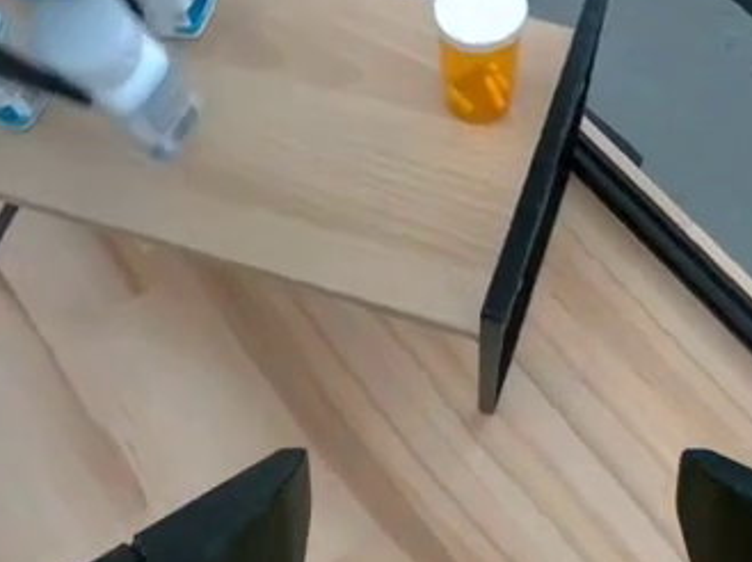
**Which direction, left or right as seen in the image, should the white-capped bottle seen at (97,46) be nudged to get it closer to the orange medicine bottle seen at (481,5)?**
right

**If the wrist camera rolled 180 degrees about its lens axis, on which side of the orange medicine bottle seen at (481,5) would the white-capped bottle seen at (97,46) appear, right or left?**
right

